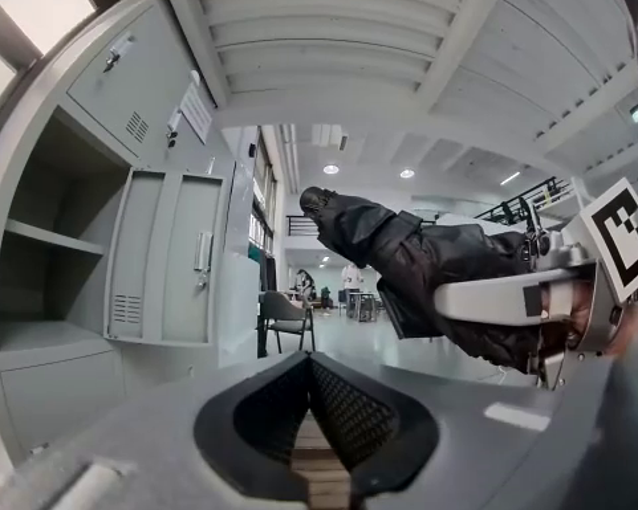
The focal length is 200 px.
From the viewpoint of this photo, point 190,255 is 41.3 centimetres away.
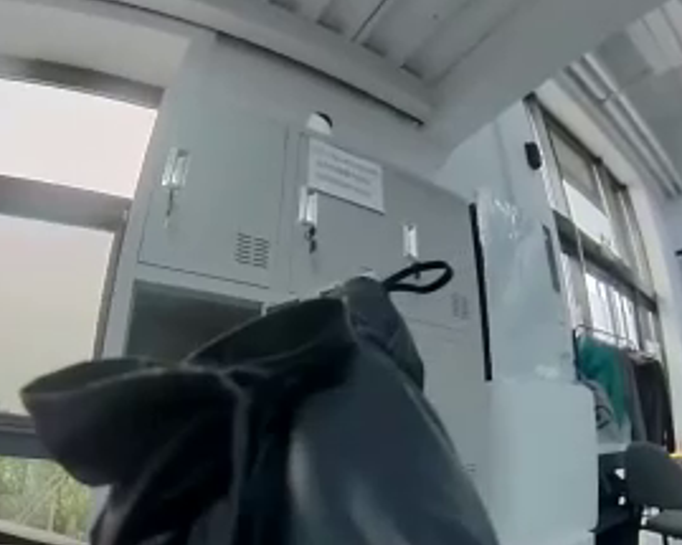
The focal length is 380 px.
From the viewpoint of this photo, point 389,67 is 191.0 centimetres away.
